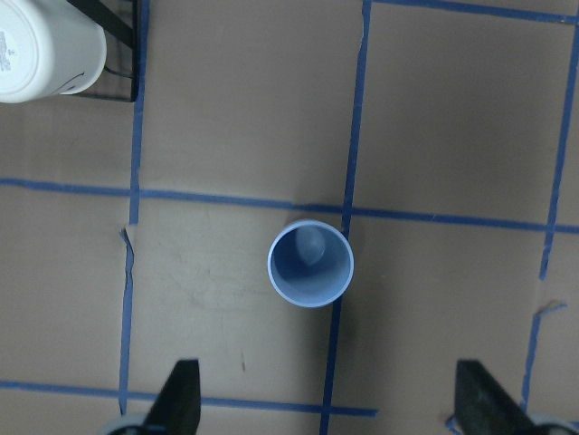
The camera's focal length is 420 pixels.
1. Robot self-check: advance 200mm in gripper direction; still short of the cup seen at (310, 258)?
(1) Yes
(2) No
(1)
